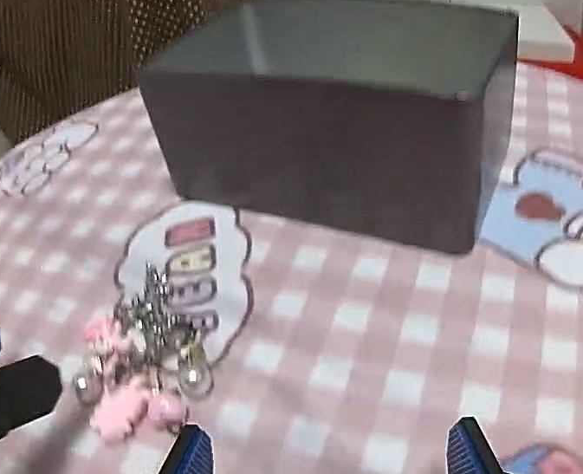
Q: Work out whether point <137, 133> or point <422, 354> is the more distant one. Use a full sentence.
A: Ranking point <137, 133> and point <422, 354> by depth, the farther comes out as point <137, 133>.
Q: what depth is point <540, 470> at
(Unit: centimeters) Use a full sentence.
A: Looking through the camera, point <540, 470> is about 13.1cm away.
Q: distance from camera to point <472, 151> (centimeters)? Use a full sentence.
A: Relative to the camera, point <472, 151> sits at a depth of 16.8cm.
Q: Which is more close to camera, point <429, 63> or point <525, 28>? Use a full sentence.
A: Looking at point <429, 63> and point <525, 28>, what sits nearer the lens is point <429, 63>.
